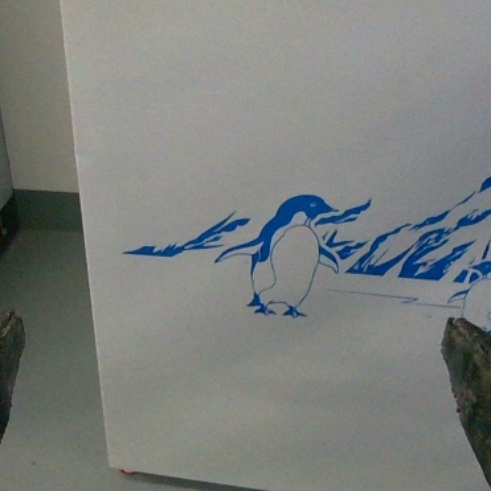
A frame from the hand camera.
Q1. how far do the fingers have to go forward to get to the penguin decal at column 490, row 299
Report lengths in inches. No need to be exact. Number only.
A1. 10

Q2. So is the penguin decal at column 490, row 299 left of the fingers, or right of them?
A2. right

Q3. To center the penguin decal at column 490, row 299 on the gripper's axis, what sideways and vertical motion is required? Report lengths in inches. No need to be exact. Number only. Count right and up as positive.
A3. (10, -8)

